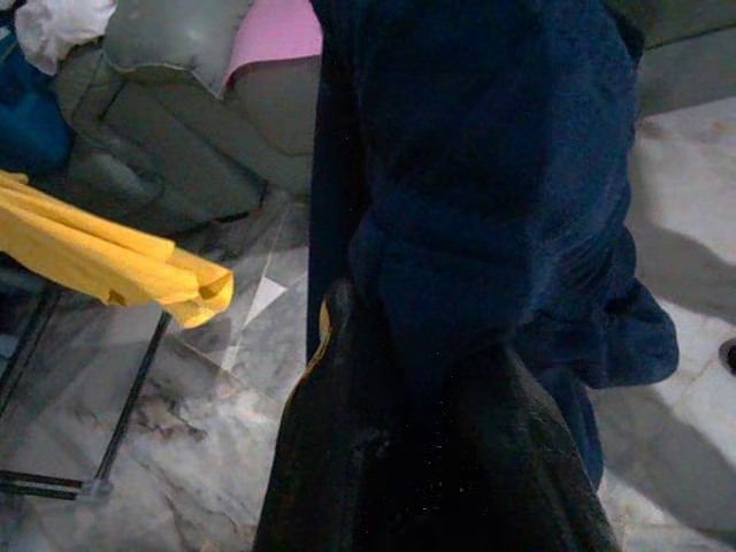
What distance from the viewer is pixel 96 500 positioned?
1.113 meters

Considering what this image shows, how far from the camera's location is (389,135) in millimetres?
67

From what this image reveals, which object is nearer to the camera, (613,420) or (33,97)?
(613,420)

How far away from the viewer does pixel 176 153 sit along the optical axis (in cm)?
102.8

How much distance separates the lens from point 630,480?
2.117 feet

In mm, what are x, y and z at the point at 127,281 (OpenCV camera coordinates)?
(-391, 9, 740)

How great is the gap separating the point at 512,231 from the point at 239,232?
1.286m

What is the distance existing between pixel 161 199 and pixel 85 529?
0.805m

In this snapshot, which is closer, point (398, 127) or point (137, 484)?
point (398, 127)

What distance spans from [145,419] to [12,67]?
32.13 inches

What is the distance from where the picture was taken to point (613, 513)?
639mm

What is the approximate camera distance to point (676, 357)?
17.8 centimetres

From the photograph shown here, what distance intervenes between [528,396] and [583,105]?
0.131 feet

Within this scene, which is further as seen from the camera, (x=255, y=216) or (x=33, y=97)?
(x=255, y=216)

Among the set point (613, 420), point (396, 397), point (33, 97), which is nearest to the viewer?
point (396, 397)

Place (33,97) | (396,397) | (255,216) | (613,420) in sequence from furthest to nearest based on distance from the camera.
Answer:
1. (255,216)
2. (33,97)
3. (613,420)
4. (396,397)

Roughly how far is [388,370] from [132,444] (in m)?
1.290

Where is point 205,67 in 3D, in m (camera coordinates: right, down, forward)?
(-0.281, -0.351, 0.780)

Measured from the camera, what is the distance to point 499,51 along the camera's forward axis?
0.201 feet

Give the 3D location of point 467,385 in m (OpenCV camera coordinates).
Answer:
(0.012, 0.014, 0.060)

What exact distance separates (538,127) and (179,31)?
0.862 meters

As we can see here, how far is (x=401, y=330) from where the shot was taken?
6.4cm

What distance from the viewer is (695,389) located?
2.154ft
